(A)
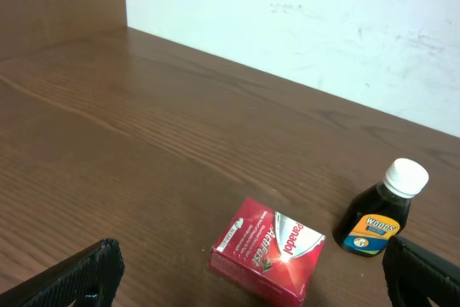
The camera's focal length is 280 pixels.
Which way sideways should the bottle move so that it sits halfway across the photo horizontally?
left
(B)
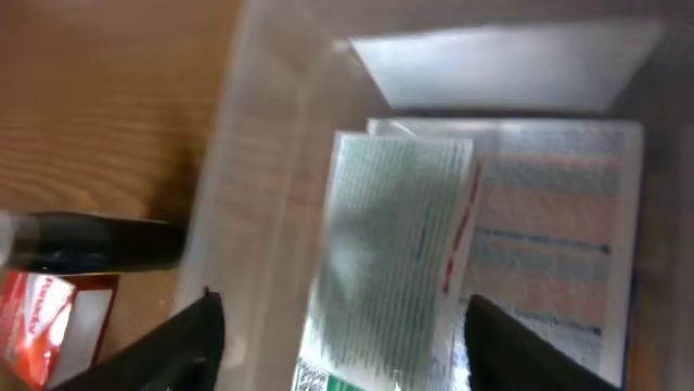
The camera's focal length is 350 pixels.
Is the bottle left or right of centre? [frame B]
left
